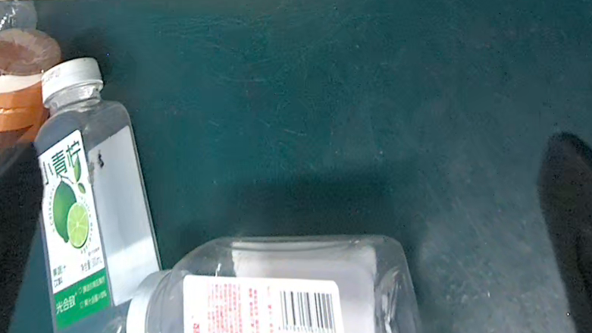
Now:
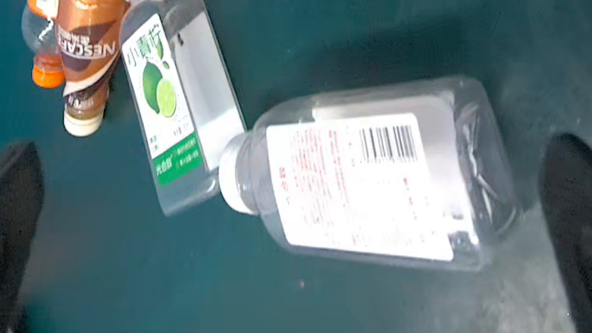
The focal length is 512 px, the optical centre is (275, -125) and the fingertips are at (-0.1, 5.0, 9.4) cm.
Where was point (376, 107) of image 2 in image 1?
[299, 267]
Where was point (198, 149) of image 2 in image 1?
[107, 288]
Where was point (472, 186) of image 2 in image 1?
out of view
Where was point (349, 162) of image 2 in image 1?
[267, 327]
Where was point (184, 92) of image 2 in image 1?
[98, 221]
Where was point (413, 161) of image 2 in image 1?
out of view
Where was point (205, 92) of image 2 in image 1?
[120, 222]
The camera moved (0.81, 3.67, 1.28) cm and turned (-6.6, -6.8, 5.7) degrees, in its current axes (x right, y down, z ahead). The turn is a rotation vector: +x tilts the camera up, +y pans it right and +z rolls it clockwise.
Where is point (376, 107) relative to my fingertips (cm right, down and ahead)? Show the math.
In image 1: (299, 267)
Lens distortion: small, but non-square pixels can throw off triangulation
Depth by eye: about 22.6 cm
Right of the camera: about 4.5 cm
Down from the camera: about 9.6 cm
Offset = (right, down, depth) - fingertips = (4.5, 9.6, 22.6) - (-0.1, 5.0, 9.4) = (4.6, 4.6, 13.2) cm
Between the fingers? no
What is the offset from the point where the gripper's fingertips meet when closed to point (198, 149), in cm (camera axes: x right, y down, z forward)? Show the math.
In image 1: (107, 288)
Lens distortion: small, but non-square pixels can throw off triangulation
Depth by eye: about 31.1 cm
Right of the camera: about -4.7 cm
Down from the camera: about 15.6 cm
Offset = (right, down, depth) - fingertips = (-4.7, 15.6, 31.1) - (-0.1, 5.0, 9.4) = (-4.6, 10.6, 21.7) cm
Between the fingers? no
